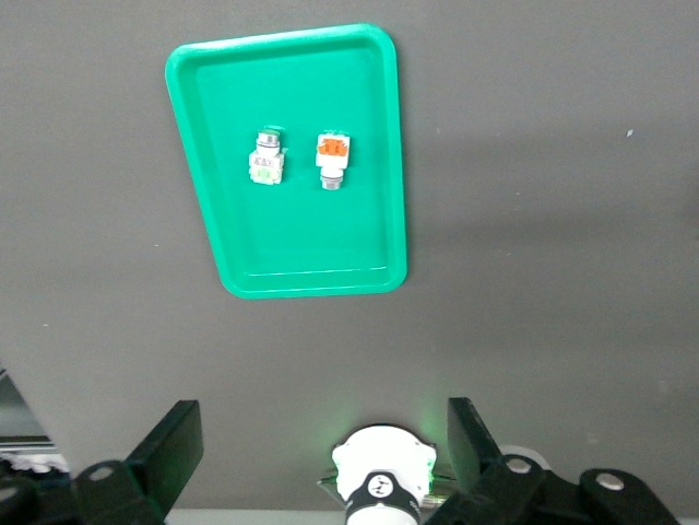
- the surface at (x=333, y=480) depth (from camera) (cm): 84
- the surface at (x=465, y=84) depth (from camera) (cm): 49
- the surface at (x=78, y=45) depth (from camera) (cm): 50
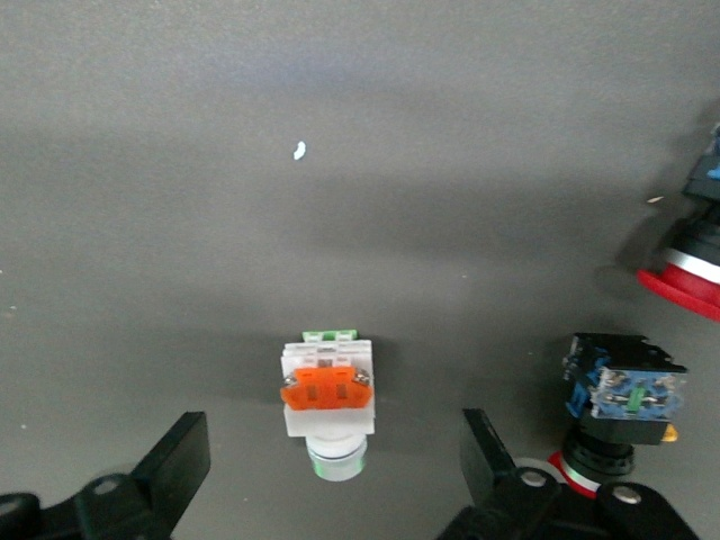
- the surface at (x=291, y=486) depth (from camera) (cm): 24
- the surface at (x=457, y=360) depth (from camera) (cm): 20
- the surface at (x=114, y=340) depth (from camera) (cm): 20
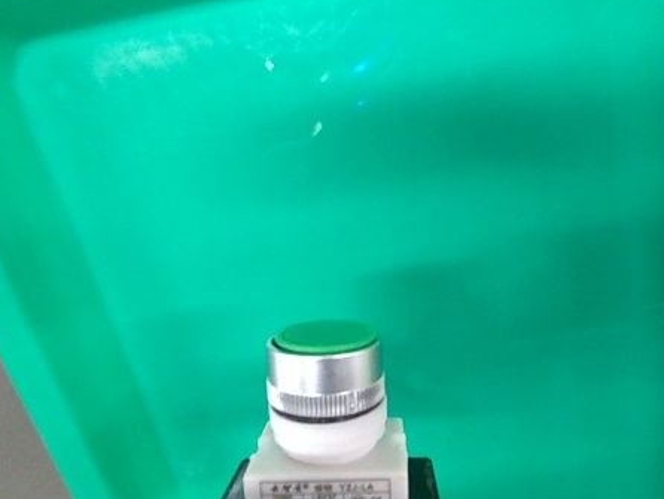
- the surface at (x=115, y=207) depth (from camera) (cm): 21
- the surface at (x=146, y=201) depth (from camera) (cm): 21
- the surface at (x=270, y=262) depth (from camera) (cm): 21
